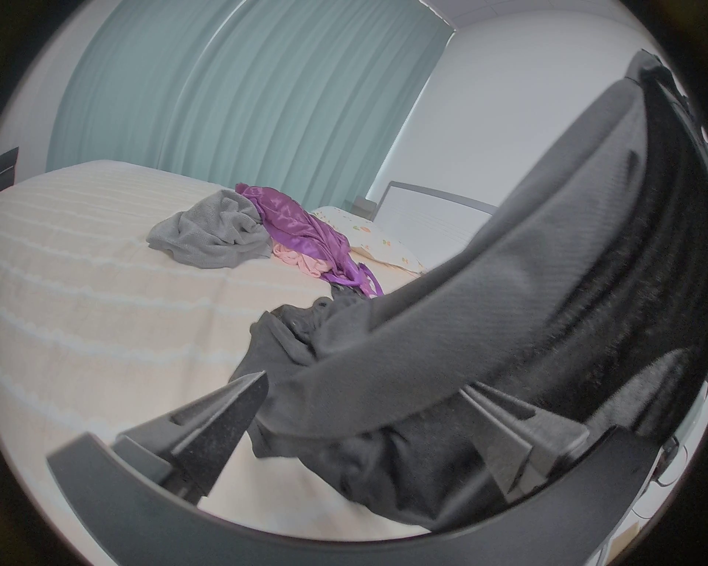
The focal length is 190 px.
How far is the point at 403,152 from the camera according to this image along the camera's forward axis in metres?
1.30

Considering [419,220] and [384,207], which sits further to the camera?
[384,207]

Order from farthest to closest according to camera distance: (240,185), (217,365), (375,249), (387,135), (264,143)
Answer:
(387,135), (264,143), (375,249), (240,185), (217,365)

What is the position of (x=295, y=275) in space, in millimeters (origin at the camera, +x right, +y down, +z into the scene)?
(-123, -16, 395)

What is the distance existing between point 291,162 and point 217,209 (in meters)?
1.29

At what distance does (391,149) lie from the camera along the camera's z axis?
4.723 feet

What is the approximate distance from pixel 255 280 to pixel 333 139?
148.2cm

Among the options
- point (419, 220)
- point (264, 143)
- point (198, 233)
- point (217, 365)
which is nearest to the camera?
point (217, 365)

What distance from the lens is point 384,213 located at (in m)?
1.28

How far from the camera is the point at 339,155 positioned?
1.38 m

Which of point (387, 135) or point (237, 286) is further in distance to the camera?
point (387, 135)

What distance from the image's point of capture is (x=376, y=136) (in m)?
1.37

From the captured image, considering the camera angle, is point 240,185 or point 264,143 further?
point 264,143

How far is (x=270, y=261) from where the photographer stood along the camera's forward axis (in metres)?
0.40

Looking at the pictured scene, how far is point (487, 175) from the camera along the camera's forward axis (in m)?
0.70

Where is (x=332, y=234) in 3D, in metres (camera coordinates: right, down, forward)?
(-0.054, -0.123, 0.470)

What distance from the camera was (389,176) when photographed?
4.558 ft

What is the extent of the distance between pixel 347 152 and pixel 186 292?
161.4 cm

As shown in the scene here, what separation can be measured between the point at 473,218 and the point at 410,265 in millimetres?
362

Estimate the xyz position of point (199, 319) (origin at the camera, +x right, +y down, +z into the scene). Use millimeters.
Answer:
(-182, 44, 187)

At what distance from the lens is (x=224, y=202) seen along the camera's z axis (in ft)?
0.94

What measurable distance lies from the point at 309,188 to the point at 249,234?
1.31 m

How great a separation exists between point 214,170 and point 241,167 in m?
0.21
